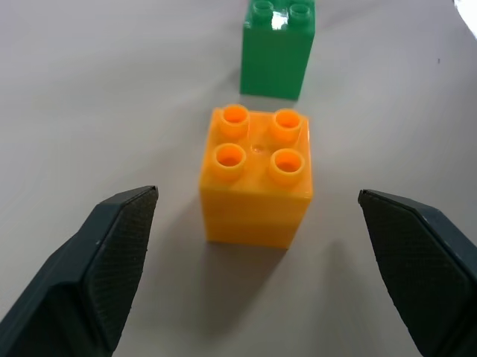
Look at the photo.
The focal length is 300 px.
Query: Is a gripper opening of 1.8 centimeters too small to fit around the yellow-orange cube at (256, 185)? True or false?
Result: true
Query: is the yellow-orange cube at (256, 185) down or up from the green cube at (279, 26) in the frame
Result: down
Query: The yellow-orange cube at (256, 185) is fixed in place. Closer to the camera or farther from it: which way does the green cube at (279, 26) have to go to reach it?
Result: closer
